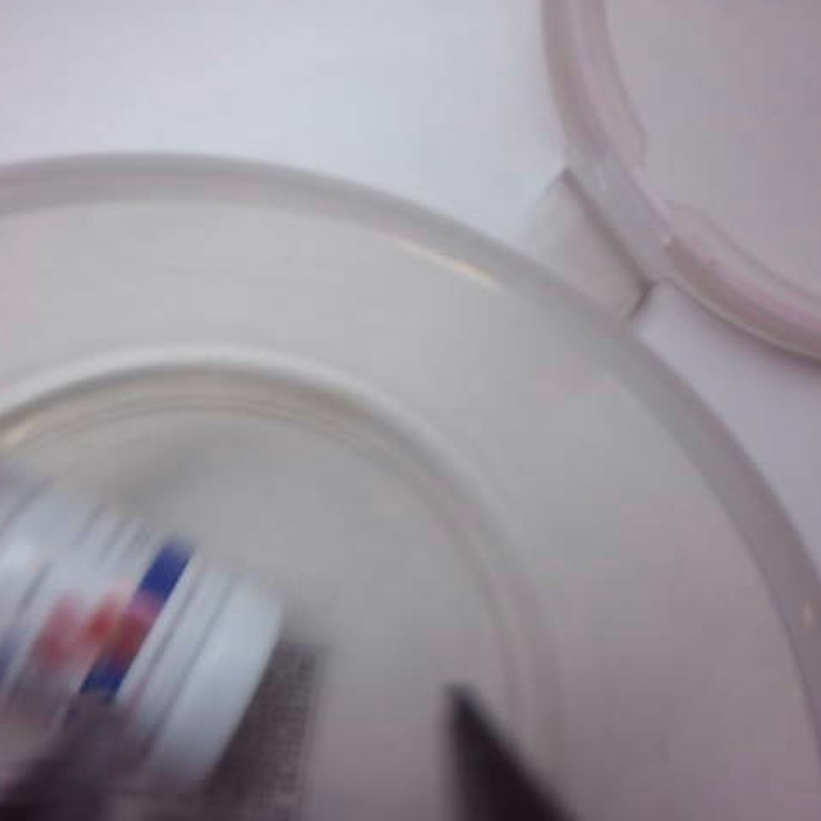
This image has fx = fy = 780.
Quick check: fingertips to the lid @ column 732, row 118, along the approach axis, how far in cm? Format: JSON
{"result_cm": 12.8}

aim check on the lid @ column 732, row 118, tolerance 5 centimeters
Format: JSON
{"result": false}

